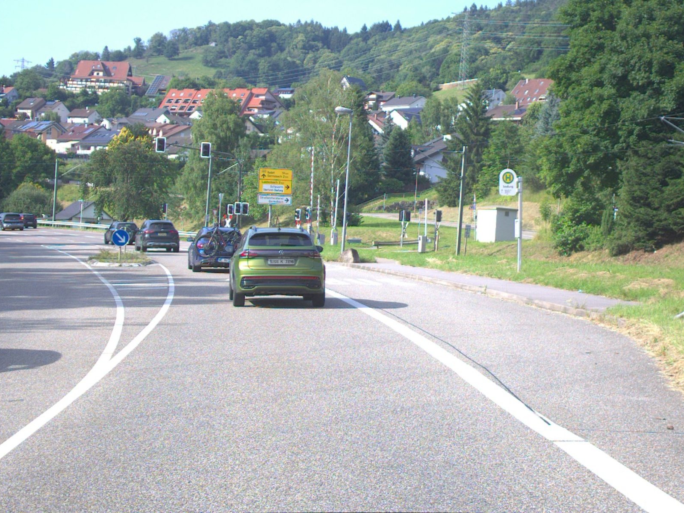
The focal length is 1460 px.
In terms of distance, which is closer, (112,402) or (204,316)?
(112,402)

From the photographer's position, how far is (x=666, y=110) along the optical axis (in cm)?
7939

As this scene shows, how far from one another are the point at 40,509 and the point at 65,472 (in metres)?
1.20

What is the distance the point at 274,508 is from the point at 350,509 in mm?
427

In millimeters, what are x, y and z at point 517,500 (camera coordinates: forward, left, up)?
(8271, -991, -1372)

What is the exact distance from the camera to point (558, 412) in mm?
12586

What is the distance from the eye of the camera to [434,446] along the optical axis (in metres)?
10.3

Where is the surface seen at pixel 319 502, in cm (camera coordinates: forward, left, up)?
(822, 13, -137)

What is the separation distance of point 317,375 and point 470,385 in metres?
1.72

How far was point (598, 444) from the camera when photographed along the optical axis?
1057 centimetres

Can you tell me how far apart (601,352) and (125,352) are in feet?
19.8

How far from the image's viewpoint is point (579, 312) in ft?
88.2

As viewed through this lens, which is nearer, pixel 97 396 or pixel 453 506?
pixel 453 506

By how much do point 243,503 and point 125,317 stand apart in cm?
1587

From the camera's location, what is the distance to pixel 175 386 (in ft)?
46.4

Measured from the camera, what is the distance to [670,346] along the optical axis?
1904 centimetres

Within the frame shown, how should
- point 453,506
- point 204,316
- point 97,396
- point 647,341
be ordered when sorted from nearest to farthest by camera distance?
point 453,506 → point 97,396 → point 647,341 → point 204,316

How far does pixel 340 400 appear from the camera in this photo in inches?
517

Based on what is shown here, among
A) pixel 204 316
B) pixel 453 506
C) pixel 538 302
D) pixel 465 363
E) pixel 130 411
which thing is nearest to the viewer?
pixel 453 506

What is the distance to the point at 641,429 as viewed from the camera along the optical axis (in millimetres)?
11377

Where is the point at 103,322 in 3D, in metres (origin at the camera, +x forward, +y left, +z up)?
(22.72, 3.69, -1.01)

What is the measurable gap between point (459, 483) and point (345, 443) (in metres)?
1.78

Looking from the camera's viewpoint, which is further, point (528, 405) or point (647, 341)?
point (647, 341)
